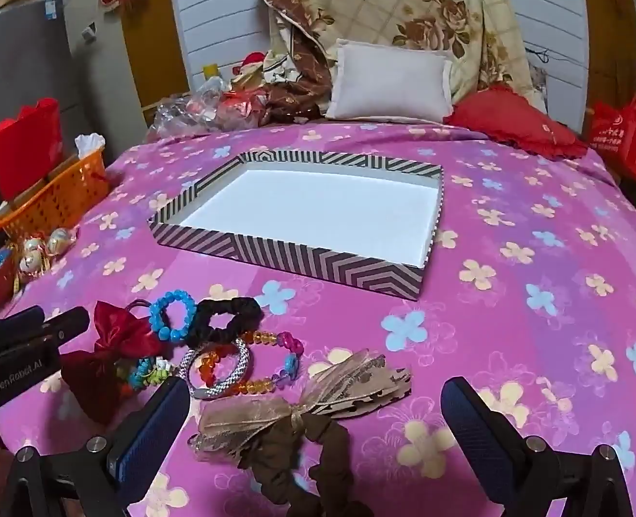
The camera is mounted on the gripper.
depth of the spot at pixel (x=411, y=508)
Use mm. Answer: 124 mm
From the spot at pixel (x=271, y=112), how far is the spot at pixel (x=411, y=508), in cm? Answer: 103.4 cm
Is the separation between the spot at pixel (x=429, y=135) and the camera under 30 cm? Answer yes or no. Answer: no
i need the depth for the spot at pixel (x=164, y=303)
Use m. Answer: 0.261 m
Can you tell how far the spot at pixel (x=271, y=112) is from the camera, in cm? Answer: 91.0 cm
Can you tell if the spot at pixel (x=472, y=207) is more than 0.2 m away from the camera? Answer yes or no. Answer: yes
